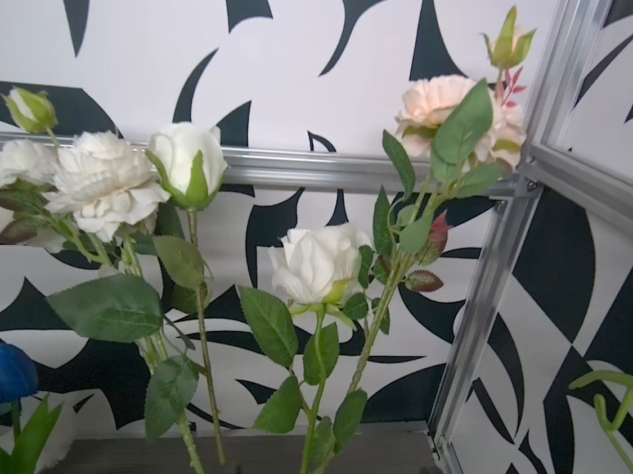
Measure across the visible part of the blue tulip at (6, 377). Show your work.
Physical size ≈ 4.3 cm
Edge pixels: (1, 343), (11, 401)
Size in pixels = sqrt((11 - 1)^2 + (401 - 343)^2) = 59 px
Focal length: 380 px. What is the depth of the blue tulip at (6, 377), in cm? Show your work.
Depth = focal length * physical size / size in pixels = 380 * 4.3 / 59 = 27.7 cm
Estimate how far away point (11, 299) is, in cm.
47.4
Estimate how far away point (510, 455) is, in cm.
50.4
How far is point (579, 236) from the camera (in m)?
0.389
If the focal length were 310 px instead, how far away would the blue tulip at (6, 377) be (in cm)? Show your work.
Depth = focal length * physical size / size in pixels = 310 * 4.3 / 59 = 22.6 cm
